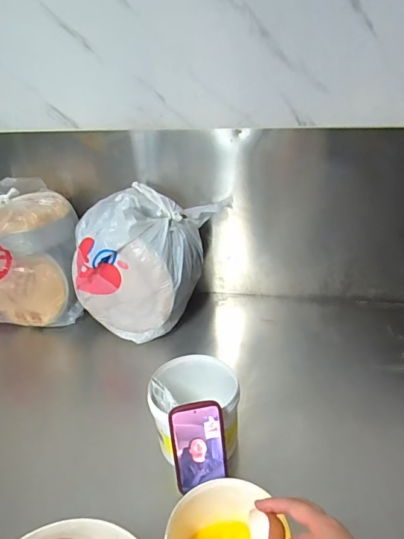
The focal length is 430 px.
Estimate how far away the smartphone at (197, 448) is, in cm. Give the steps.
Edges: (192, 402), (203, 483)
Physical size parallel to the image plane ~ 12.8 cm
Apparent size = sqrt((203 - 192)**2 + (483 - 402)**2) = 82 px
Depth = focal length * physical size / apparent size = 430 * 12.8 / 82 = 67.1 cm
